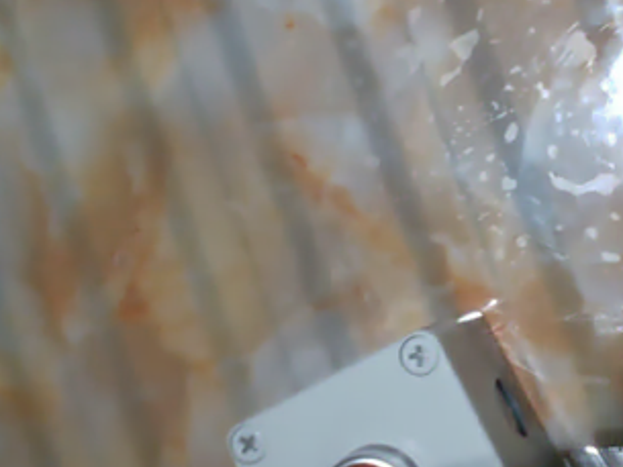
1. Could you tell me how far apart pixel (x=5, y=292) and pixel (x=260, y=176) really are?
4.8 inches.
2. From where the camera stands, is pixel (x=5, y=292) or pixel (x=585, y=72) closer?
Pixel (x=585, y=72).
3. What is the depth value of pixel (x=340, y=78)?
14.2 inches.
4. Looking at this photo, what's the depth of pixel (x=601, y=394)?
12.8 inches.
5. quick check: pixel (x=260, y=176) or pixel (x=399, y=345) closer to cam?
Pixel (x=399, y=345).
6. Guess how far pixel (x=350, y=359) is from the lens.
14.1 inches.
